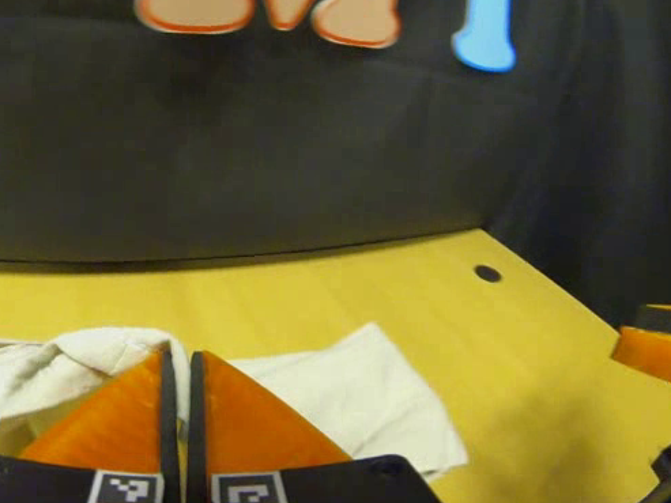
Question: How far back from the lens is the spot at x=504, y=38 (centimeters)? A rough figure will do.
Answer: 53 cm

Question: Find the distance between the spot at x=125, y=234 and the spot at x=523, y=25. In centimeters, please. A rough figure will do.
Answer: 65 cm

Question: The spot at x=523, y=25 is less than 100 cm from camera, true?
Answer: yes

